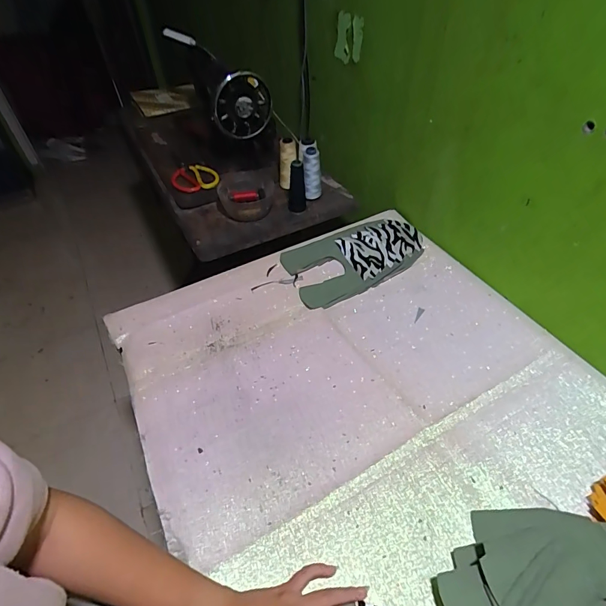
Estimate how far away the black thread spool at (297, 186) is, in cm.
82.5
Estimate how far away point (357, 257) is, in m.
0.731
